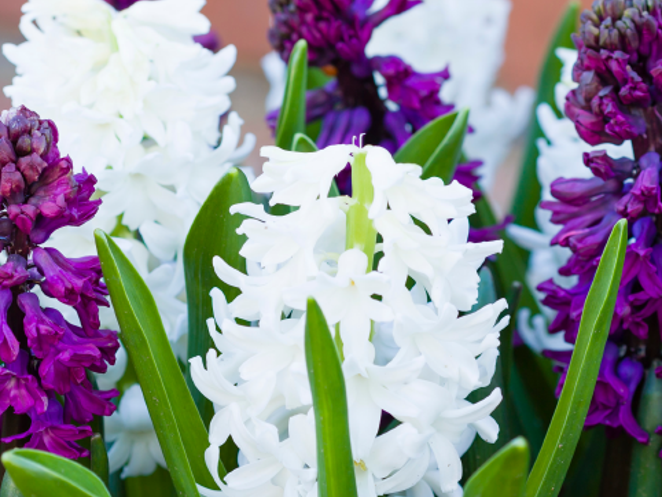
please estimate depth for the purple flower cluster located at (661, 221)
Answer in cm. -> 71cm
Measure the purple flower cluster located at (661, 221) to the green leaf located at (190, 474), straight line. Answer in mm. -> 160mm
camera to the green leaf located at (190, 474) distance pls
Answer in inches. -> 27in
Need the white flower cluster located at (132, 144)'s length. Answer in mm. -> 138mm
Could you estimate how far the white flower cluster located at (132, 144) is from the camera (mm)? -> 715mm
